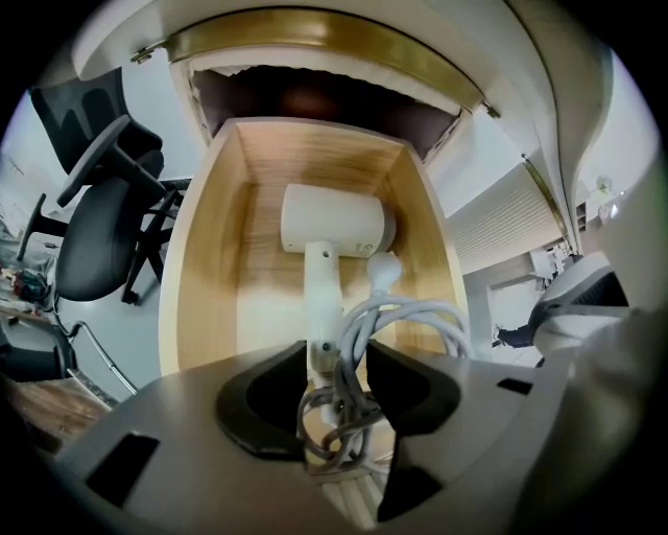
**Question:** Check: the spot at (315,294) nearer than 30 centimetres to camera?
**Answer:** yes

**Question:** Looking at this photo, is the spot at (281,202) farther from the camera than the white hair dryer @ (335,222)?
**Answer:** yes

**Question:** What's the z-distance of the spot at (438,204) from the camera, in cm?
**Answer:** 13.7

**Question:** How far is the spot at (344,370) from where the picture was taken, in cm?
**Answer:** 8.3

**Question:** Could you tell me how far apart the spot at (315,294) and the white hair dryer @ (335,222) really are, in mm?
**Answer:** 68

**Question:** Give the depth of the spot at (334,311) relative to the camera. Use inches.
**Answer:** 4.4

